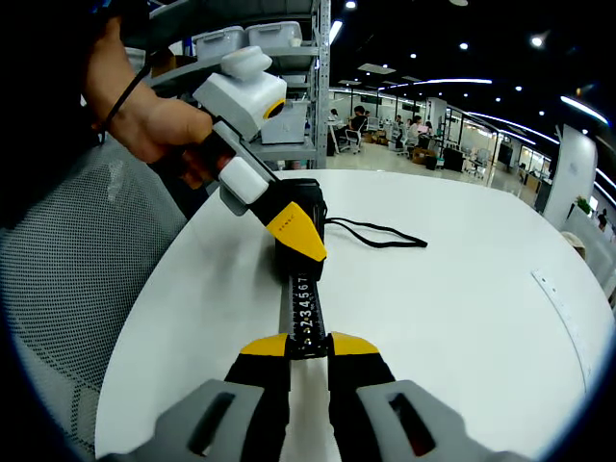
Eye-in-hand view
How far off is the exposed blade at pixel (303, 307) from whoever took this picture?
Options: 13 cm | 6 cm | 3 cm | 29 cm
13 cm
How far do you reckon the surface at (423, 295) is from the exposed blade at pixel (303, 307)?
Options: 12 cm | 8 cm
12 cm
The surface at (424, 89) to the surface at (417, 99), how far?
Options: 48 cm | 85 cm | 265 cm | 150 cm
48 cm
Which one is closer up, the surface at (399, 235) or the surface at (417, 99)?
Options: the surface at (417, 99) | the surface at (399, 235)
the surface at (399, 235)
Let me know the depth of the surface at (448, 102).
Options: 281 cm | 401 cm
401 cm
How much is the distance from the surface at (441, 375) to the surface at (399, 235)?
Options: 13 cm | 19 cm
19 cm
